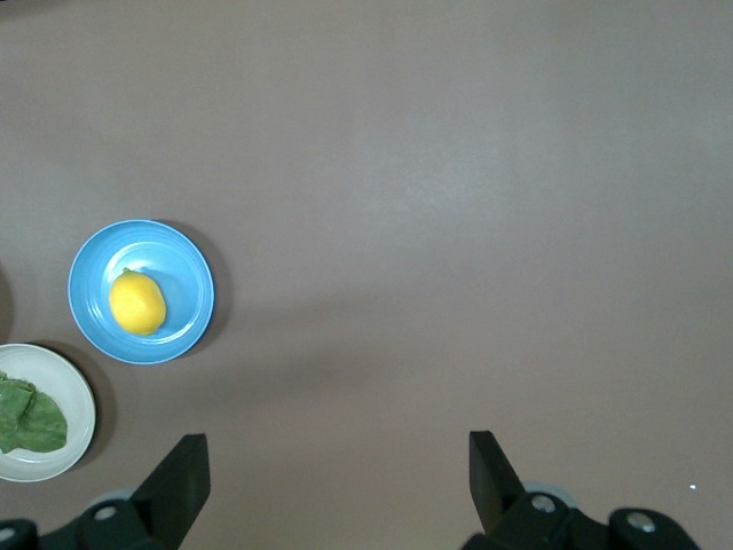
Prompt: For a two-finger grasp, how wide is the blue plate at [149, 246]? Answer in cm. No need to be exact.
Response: 20 cm

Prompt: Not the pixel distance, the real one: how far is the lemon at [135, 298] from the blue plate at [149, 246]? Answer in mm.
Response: 83 mm

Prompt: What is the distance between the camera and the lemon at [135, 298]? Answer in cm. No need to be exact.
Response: 56 cm

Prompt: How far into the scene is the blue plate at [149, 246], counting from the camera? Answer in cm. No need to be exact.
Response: 61 cm

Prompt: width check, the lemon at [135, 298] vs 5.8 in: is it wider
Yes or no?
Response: no

